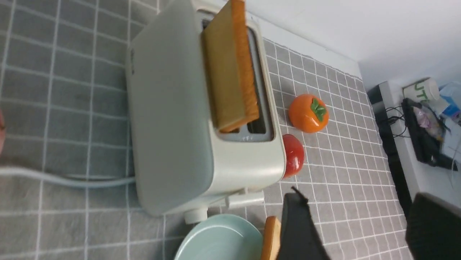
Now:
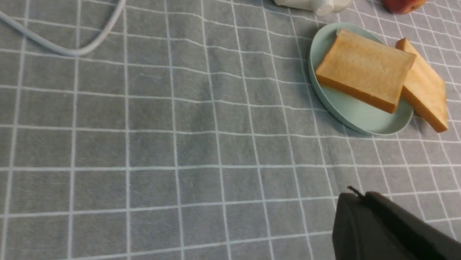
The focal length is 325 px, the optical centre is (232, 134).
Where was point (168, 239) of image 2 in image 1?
out of view
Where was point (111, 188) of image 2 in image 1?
out of view
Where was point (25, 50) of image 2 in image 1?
out of view
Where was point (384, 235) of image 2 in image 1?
on the gripper
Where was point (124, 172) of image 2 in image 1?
out of view
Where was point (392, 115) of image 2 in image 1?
out of view
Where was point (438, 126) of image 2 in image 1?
out of view
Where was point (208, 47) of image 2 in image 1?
out of view
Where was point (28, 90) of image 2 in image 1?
out of view
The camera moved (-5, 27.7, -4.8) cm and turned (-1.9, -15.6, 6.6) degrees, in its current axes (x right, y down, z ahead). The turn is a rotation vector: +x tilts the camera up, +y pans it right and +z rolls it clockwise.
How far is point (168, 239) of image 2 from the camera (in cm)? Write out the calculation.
Same point in image 1: out of view, so can't triangulate
Depth by eye ~ 30.6 cm
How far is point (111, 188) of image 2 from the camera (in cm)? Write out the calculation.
Same point in image 1: out of view, so can't triangulate
Depth by eye ~ 30.0 cm
